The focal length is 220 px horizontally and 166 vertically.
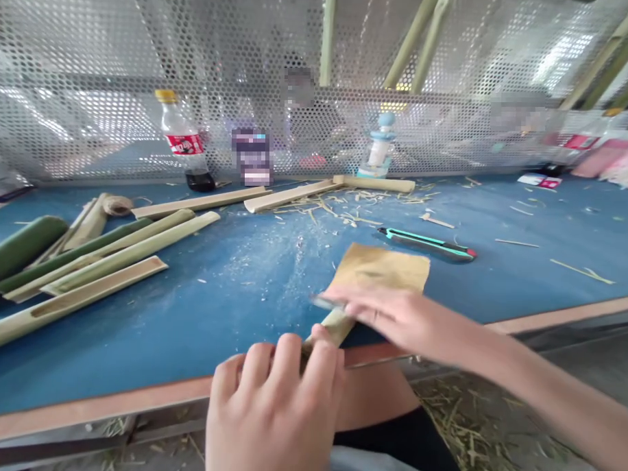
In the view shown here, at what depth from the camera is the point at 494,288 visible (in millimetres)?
300

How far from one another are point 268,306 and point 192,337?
0.282ft

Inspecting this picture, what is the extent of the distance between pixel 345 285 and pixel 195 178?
478 millimetres

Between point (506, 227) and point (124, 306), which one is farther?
point (506, 227)

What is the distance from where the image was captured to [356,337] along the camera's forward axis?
0.713 ft

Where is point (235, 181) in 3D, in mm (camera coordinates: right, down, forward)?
(-193, -175, 538)

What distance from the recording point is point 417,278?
281 millimetres

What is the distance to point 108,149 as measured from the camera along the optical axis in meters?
0.810

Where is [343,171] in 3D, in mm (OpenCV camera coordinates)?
(83, -241, 630)

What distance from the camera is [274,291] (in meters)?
0.277

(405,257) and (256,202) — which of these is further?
(256,202)

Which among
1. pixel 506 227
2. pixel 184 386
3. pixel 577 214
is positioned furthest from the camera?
pixel 577 214

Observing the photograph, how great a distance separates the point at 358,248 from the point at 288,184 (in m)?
0.375

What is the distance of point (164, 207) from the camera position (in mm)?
414

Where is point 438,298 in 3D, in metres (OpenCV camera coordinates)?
(0.162, 0.109, 0.280)

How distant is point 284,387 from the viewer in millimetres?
137

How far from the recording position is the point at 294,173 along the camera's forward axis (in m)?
0.620

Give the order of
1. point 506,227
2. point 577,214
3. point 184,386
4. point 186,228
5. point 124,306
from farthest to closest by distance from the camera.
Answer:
point 577,214, point 506,227, point 186,228, point 124,306, point 184,386

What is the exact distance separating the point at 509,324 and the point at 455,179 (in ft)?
1.996

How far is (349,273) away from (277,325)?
0.411ft

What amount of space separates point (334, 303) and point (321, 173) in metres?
0.524

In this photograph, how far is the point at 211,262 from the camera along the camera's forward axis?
31.9 centimetres

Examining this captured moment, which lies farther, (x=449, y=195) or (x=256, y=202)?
(x=449, y=195)
